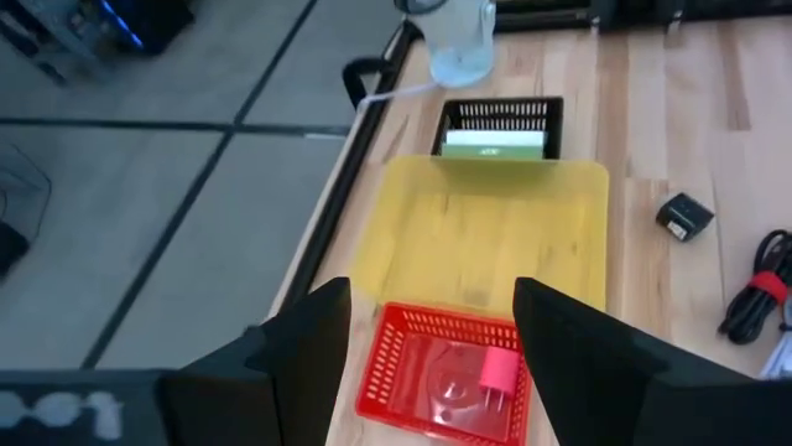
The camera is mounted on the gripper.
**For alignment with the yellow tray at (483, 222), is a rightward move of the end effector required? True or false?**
True

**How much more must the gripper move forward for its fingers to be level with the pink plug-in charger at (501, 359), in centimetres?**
22.0 centimetres

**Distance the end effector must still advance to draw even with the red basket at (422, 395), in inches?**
9.2 inches

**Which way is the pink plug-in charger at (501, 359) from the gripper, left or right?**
Right

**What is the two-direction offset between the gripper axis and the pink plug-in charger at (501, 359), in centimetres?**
Right 8.7 centimetres; down 19.5 centimetres

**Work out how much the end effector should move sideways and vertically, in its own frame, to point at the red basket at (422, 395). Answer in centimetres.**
Right 1.3 centimetres; down 25.0 centimetres

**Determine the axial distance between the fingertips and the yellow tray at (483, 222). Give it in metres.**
0.384 metres

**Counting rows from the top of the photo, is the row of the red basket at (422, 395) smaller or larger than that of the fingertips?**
Larger

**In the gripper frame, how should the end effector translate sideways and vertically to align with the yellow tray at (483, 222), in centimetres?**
Right 9.5 centimetres; down 11.3 centimetres

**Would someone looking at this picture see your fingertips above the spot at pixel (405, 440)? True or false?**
True

